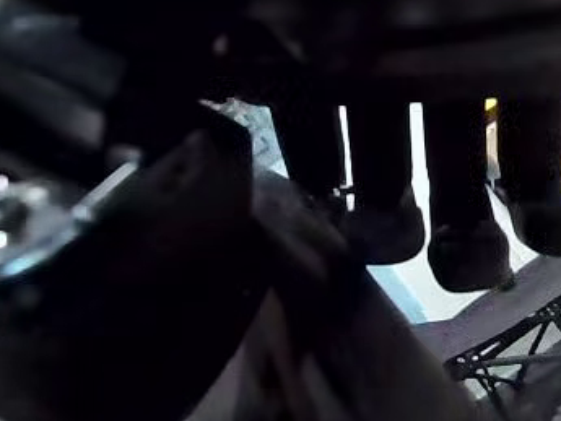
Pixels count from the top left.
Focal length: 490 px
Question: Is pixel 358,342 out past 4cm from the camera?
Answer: yep

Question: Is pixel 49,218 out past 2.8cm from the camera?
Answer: yep

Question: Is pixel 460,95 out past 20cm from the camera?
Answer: nope

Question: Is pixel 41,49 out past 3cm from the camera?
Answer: yep

